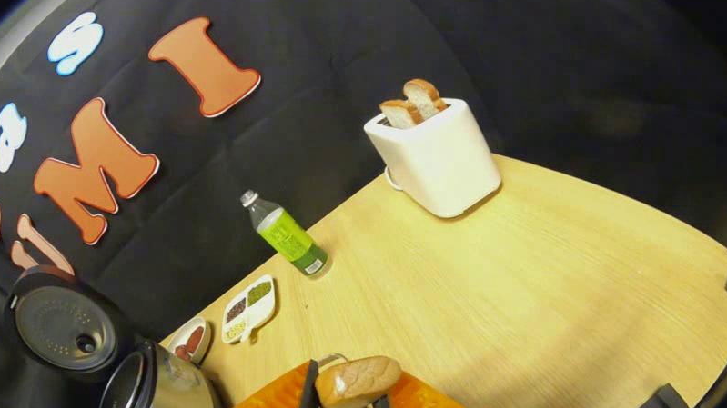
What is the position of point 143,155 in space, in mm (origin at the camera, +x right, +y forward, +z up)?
(-542, 566, 156)

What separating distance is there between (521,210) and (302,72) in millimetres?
597

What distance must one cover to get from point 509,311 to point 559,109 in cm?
64.1

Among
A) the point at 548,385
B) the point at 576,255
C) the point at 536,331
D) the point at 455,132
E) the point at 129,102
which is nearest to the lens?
the point at 548,385

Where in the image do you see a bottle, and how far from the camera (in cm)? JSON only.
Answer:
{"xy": [286, 234], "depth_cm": 47.7}

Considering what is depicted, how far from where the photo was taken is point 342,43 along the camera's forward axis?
0.64 meters

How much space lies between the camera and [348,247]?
54.5cm

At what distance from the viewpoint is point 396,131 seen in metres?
0.39

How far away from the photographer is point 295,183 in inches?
29.12

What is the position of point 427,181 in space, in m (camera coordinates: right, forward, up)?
(0.089, 0.399, 0.037)

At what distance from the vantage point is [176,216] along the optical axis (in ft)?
2.13

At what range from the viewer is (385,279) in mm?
405

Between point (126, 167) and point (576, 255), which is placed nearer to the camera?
point (576, 255)

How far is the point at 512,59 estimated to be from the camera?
590 millimetres

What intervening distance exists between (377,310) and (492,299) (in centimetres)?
15.5

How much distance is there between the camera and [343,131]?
2.402ft

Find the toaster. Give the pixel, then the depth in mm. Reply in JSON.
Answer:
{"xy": [436, 155], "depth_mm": 369}

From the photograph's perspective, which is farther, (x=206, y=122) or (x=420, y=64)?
(x=420, y=64)

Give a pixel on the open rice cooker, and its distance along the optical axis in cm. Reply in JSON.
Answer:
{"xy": [146, 395], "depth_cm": 19.3}

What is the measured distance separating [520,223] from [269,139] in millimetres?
589
